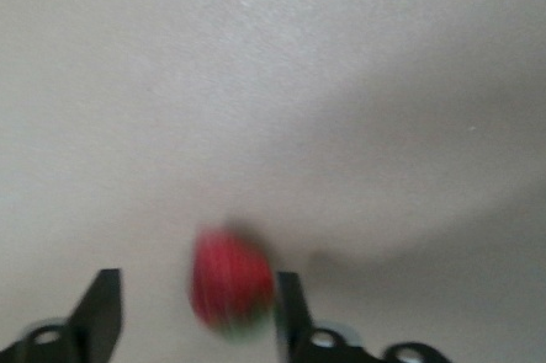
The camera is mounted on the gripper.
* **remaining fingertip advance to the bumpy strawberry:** 2 centimeters
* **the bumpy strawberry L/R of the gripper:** Right
